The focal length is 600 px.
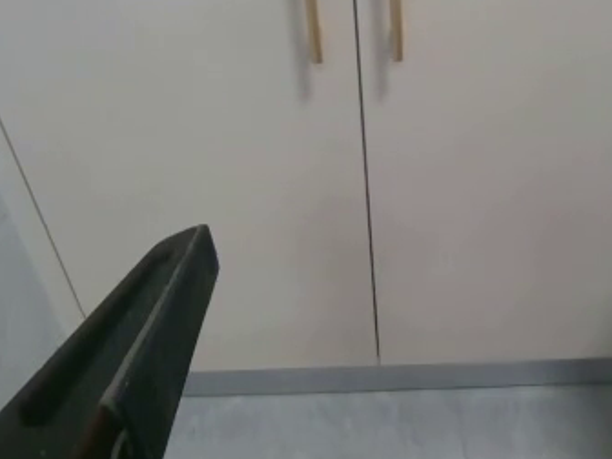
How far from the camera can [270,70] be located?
2.207 ft

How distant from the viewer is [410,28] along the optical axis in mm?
633

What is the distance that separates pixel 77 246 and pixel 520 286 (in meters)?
0.59

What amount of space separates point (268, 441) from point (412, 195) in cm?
49.0

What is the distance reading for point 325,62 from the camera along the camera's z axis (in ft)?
2.18

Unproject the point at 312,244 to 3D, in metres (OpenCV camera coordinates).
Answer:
(0.012, 0.021, 0.798)

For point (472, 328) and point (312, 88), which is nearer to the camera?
point (312, 88)

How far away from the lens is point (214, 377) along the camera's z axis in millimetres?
1011

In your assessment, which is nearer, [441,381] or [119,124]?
[119,124]

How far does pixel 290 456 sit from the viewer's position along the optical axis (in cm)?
94.8

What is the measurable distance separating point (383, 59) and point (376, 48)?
0.01 m

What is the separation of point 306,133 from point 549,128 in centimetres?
28.3

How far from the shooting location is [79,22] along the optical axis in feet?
2.18

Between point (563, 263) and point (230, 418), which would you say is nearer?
point (563, 263)

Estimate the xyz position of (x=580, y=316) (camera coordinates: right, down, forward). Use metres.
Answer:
(0.404, 0.127, 0.830)

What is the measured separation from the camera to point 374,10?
62.8 cm

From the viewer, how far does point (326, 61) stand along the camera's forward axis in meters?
0.66

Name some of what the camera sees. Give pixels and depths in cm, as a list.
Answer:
- cabinet doors (352,115): 69.3 cm
